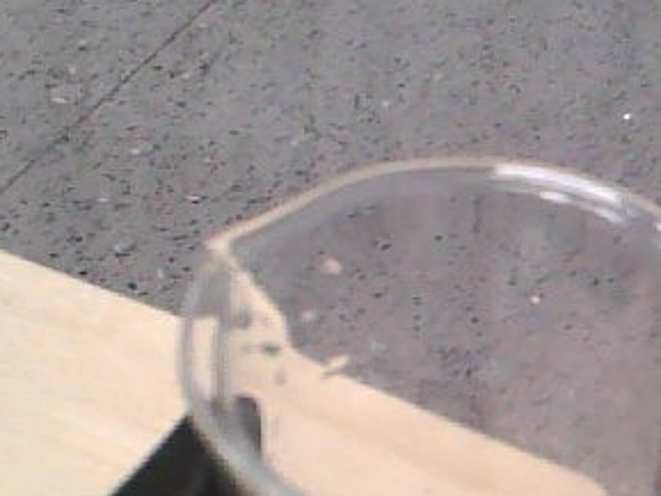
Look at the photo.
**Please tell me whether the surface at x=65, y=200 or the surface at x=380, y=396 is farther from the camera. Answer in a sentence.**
For the surface at x=65, y=200 versus the surface at x=380, y=396, the deeper object is the surface at x=65, y=200.

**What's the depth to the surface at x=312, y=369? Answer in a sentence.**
The distance from the camera to the surface at x=312, y=369 comes out to 4.7 inches.

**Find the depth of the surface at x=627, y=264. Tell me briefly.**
The surface at x=627, y=264 sits 4.4 inches from the camera.

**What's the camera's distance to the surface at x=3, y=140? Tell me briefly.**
The depth of the surface at x=3, y=140 is 15.5 inches.

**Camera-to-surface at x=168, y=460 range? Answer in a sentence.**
The estimated depth of the surface at x=168, y=460 from the camera is 4.0 inches.

